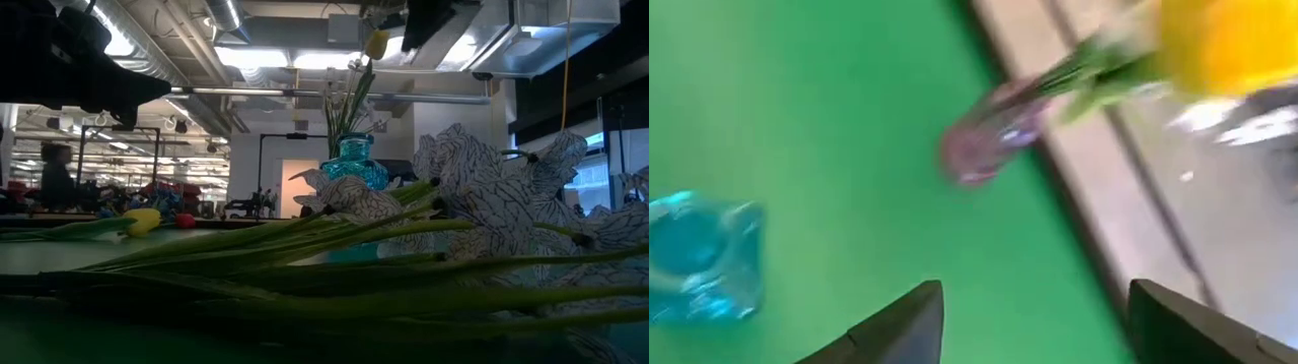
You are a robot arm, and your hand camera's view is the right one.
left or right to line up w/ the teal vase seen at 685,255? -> Left.
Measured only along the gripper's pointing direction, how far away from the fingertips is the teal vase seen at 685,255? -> 9.4 cm.
